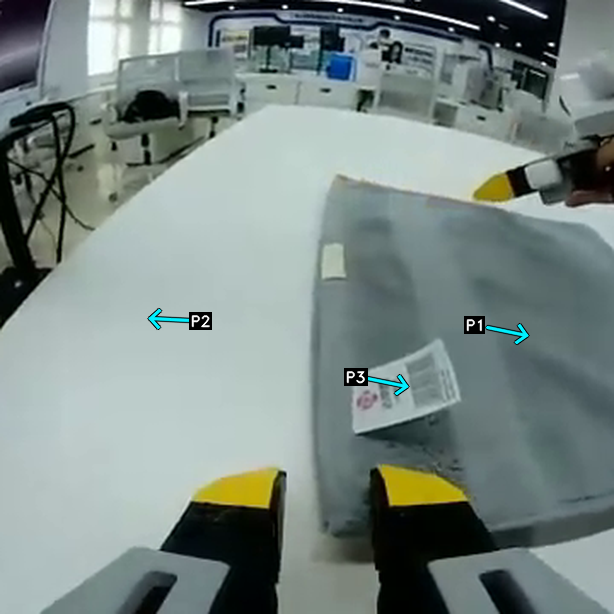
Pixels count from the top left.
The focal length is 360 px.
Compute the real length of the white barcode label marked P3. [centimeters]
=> approx. 4.7 centimetres
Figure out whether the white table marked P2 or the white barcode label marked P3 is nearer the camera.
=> the white barcode label
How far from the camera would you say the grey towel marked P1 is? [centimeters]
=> approx. 21.9 centimetres
